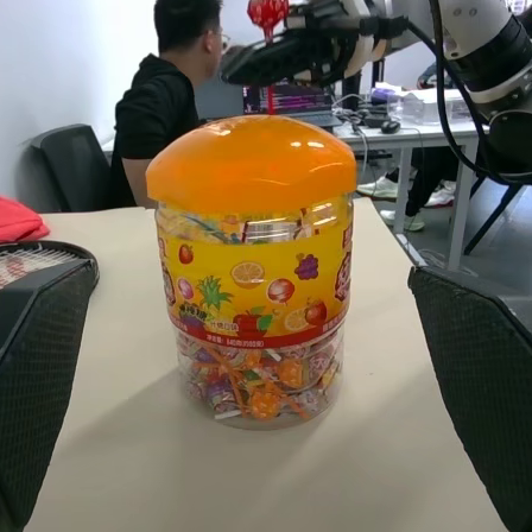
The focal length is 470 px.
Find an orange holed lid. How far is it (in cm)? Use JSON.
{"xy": [240, 164], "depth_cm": 26.4}
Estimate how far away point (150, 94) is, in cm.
115.4
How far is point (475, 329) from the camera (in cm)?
7.7
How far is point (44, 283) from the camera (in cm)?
7.9
